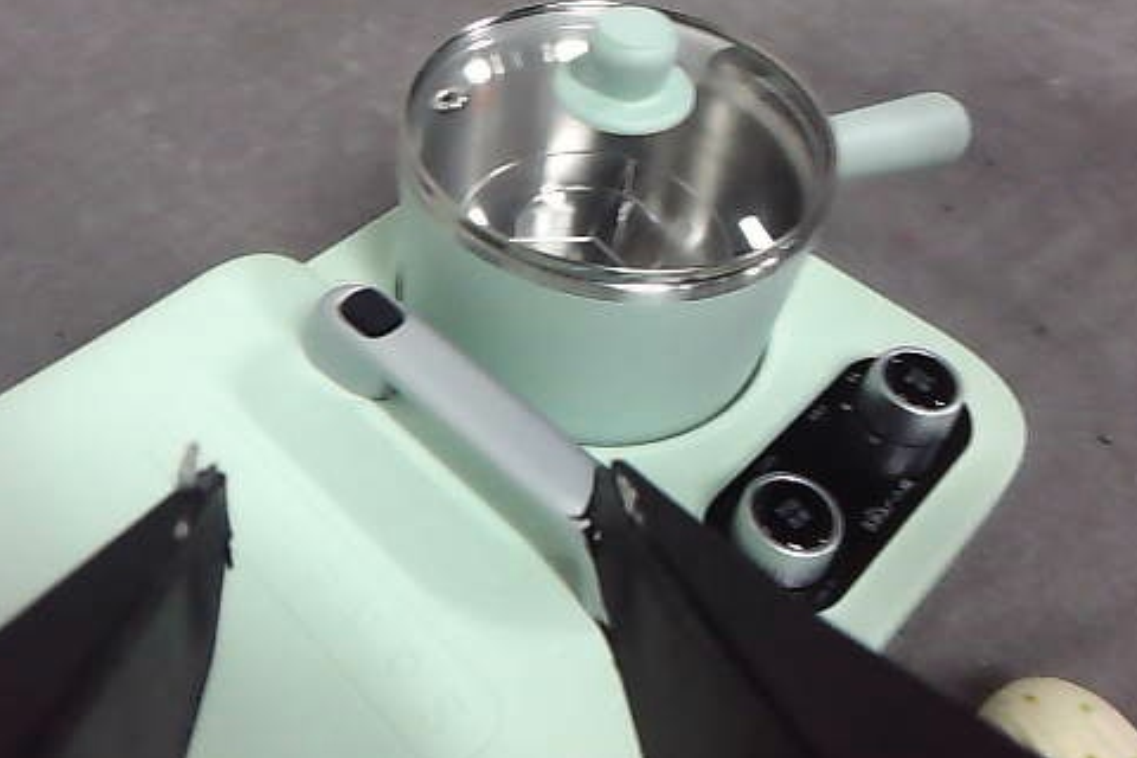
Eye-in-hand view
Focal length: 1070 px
> Please work out how wide the lid knob at pixel (624,88) is. Give it in centimetres. Just the number.
4
> Distance of the lid knob at pixel (624,88) from the lens? Give it in centimetres. Just the number.
37
